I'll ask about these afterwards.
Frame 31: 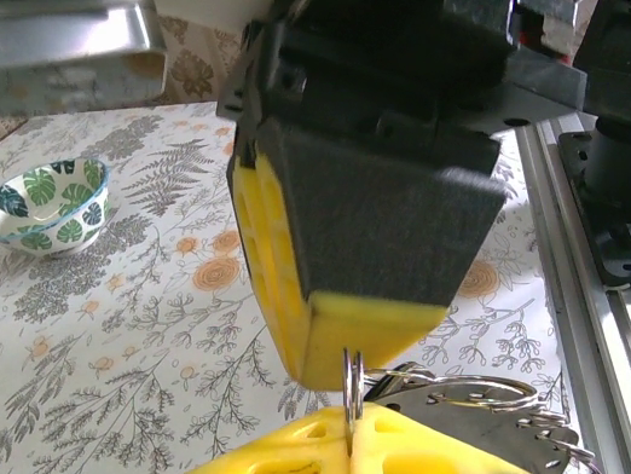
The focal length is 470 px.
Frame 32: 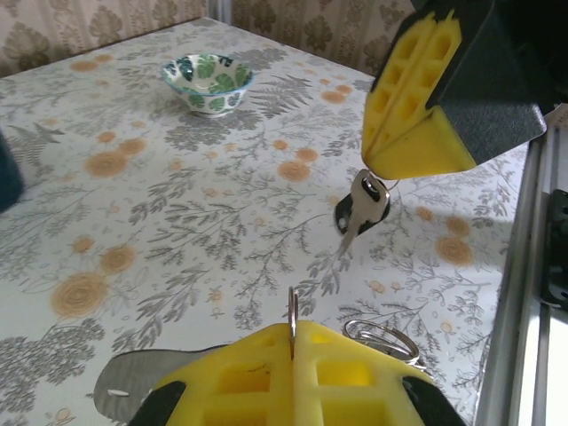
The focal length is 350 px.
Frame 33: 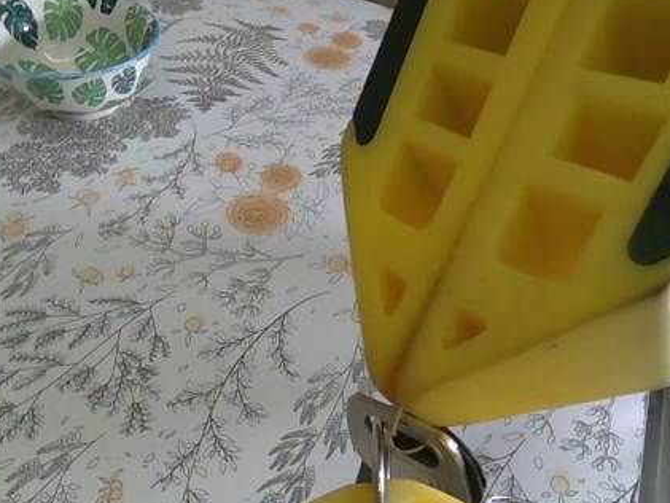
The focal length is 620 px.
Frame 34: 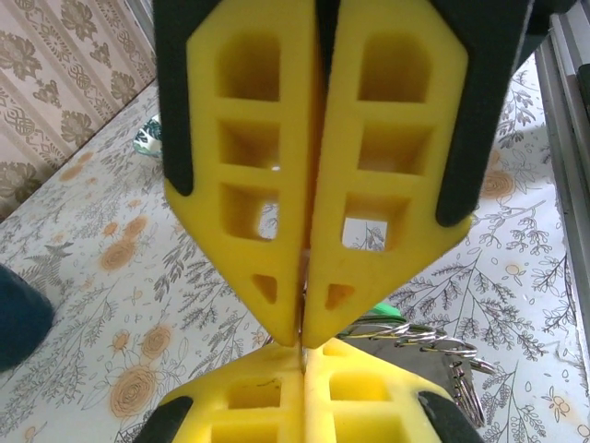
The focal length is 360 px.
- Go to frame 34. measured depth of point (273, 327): 7 centimetres
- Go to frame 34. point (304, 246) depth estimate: 6 centimetres
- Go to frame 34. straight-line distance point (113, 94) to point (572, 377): 81 centimetres
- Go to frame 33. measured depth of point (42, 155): 42 centimetres
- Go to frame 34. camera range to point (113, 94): 71 centimetres
